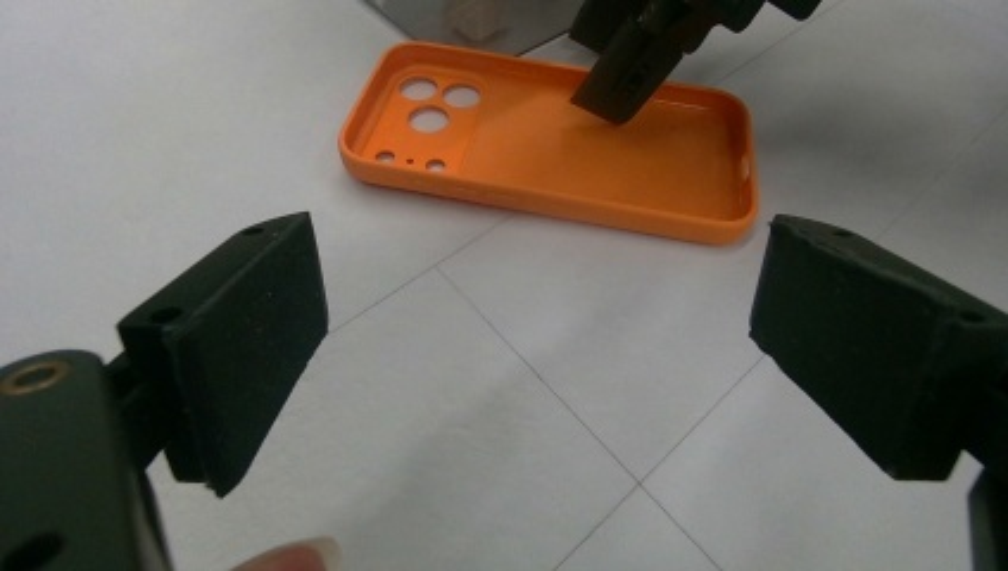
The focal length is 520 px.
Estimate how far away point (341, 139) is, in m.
0.188
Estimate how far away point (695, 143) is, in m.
0.209
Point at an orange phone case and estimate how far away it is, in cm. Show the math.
Position in the image: (467, 129)
Endpoints: (354, 108), (755, 173)
Size in pixels = √((755 − 354)² + (173 − 108)²) = 406 px
Actual size ≈ 15.5 cm
Depth = focal length × actual size ÷ size in pixels = 520 × 15.5 ÷ 406 = 19.9 cm
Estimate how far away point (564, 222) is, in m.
0.189
